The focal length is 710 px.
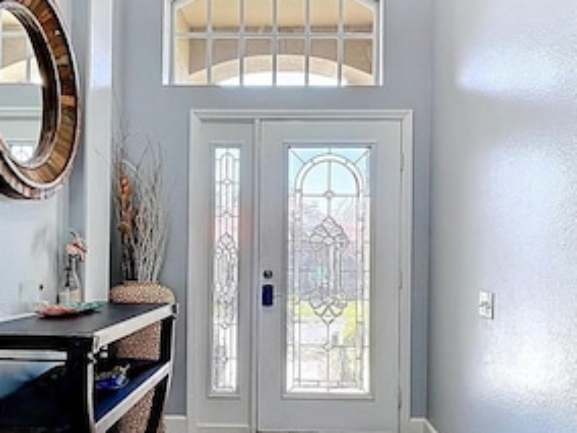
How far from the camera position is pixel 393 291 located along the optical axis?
4.50 metres

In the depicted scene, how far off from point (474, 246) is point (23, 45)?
7.05 ft

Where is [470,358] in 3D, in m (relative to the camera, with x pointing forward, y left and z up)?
(3.39, -0.87, -0.68)

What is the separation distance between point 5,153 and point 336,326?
2.54 m

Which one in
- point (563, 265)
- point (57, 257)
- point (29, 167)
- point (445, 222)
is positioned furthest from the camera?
point (445, 222)

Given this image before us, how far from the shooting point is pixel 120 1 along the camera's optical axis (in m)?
4.56

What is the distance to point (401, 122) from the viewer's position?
455cm

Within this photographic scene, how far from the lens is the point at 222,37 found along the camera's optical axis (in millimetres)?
4719

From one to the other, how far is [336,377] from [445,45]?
212 centimetres

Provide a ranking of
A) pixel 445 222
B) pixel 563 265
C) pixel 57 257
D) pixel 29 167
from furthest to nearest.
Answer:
pixel 445 222 > pixel 57 257 > pixel 29 167 > pixel 563 265

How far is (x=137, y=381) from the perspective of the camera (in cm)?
286

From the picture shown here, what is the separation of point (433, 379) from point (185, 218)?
182cm

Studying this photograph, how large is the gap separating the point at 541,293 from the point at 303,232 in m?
2.24

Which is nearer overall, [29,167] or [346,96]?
[29,167]

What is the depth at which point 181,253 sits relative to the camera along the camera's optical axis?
14.8 feet

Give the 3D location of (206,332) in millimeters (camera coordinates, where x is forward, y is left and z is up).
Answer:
(4490, 520, -736)

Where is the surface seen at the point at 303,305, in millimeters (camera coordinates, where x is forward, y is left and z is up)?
(4503, -97, -570)

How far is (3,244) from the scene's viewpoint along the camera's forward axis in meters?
2.70

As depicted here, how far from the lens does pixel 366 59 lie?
185 inches

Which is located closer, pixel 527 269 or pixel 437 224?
pixel 527 269

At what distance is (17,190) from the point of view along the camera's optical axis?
2.64 meters

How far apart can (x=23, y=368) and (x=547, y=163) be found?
2.09 m

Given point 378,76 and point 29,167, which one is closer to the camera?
point 29,167
